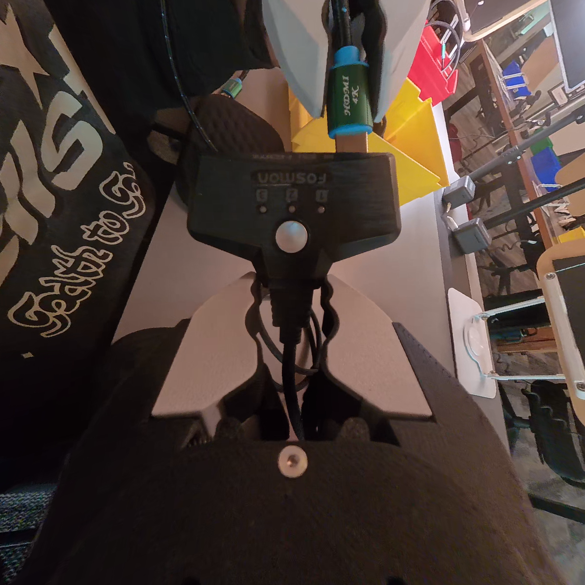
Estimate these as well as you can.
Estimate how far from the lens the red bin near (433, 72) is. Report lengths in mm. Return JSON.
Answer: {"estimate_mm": 675}
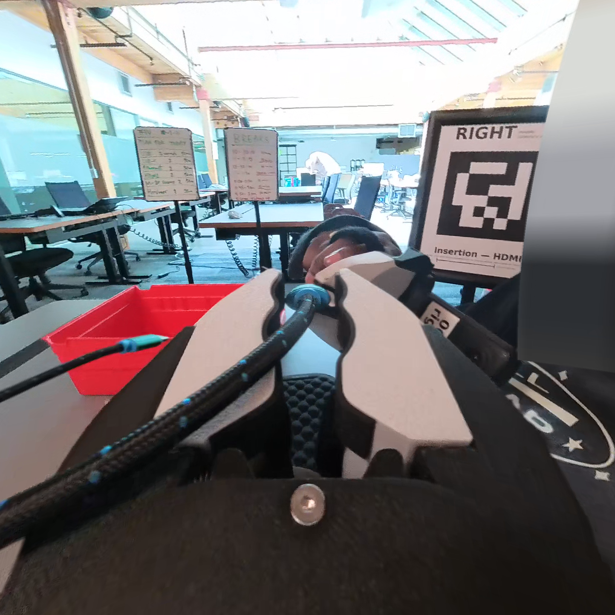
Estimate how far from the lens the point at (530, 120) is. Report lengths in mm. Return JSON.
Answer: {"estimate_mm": 488}
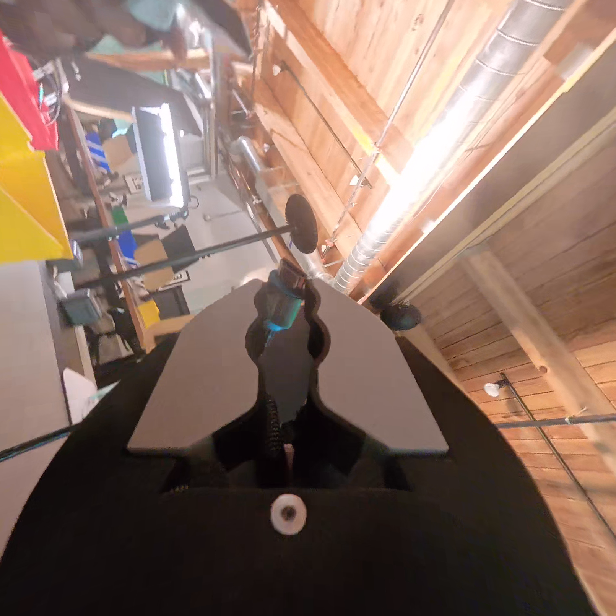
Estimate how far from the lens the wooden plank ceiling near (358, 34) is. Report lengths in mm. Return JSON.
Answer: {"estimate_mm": 3059}
